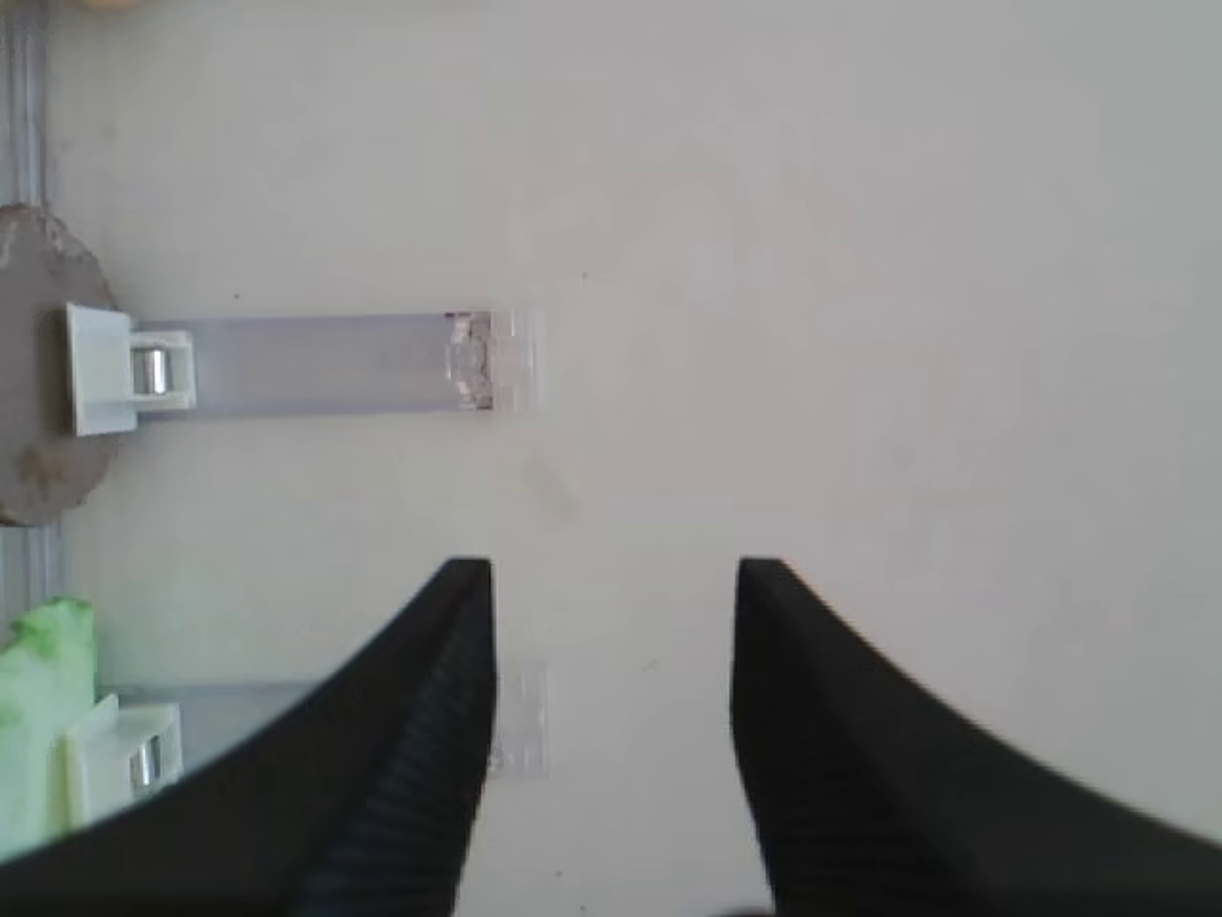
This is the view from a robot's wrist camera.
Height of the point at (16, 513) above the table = 7.0 centimetres.
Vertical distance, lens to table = 32.9 centimetres.
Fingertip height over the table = 20.8 centimetres.
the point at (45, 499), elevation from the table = 5.7 centimetres.
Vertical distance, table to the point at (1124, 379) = 0.0 centimetres.
